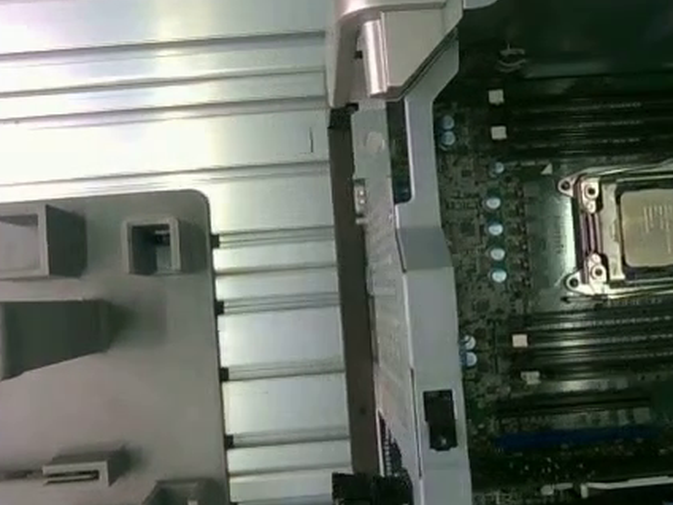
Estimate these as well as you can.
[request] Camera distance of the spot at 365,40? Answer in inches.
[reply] 8.8 inches
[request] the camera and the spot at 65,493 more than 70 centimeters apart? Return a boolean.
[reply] false
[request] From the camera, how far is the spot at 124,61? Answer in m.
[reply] 0.380 meters
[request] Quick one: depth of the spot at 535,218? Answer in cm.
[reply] 35.8 centimeters
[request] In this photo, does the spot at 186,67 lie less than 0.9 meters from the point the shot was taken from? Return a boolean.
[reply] true
